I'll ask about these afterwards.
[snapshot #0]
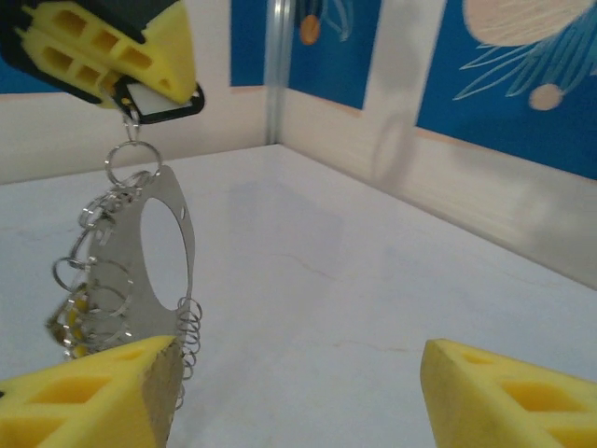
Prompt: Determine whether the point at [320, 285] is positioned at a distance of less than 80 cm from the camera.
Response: Yes.

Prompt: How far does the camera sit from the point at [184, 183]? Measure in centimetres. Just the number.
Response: 66

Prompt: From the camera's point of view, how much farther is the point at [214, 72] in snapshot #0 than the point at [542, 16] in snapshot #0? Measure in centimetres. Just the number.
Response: 32

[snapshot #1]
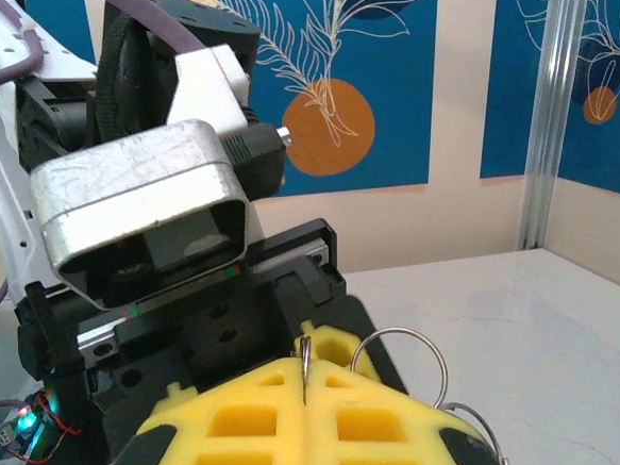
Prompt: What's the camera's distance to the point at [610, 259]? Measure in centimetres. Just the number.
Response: 70

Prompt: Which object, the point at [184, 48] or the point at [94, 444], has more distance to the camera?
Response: point at [94, 444]

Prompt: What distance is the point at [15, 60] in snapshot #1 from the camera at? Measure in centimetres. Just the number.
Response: 26

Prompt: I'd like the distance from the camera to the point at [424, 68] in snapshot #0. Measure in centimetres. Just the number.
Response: 62

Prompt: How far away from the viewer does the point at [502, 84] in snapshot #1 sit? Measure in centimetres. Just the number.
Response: 74

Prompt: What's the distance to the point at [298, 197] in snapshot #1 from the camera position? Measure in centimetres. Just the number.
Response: 72

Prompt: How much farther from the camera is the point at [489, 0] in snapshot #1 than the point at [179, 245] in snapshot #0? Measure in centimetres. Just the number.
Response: 21

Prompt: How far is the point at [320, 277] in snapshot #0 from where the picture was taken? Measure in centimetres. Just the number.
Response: 45

